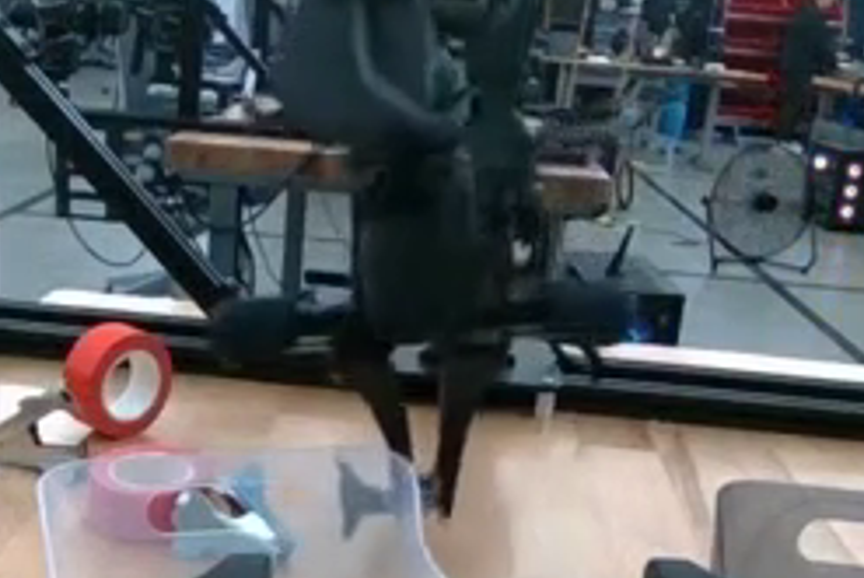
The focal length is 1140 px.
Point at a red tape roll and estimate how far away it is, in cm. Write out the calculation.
Location: (124, 362)
Opposite edges: (96, 433), (134, 331)
Size in the image = √((134 − 96)² + (433 − 331)²) = 109 px
Physical size ≈ 6.1 cm
Distance from the camera = focal length × physical size ÷ size in the image = 1140 × 6.1 ÷ 109 = 63.8 cm
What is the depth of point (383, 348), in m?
0.507
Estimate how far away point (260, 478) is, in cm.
54.1
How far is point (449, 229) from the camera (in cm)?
45.6
